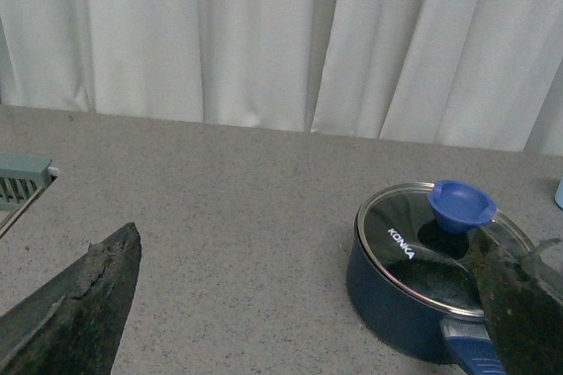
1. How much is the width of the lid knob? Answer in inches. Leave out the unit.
2.1
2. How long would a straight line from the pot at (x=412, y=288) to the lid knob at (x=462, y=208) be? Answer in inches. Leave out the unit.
3.7
